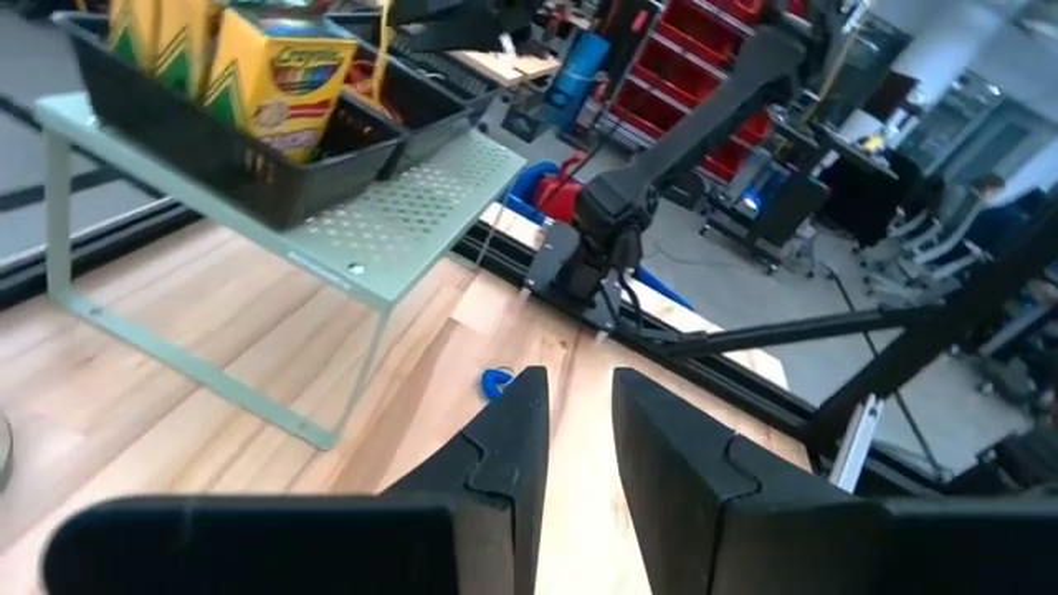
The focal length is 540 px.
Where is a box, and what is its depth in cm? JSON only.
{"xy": [285, 57], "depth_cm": 27.4}
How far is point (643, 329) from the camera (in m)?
0.671
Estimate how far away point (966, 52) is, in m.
3.670
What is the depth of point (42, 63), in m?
1.938
